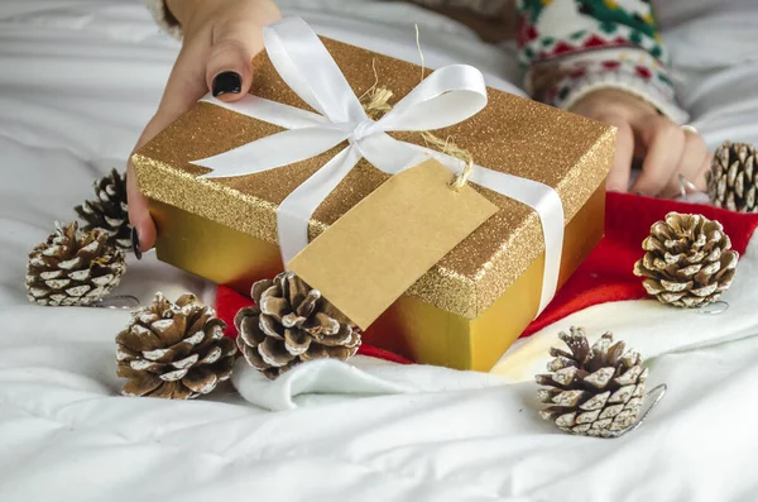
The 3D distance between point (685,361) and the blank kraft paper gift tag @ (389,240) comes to 6 inches.
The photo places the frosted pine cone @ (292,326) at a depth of 24 inches.
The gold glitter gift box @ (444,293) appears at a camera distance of 24 inches.
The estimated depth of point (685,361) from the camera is 26 inches.
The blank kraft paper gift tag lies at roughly 24 inches from the camera.
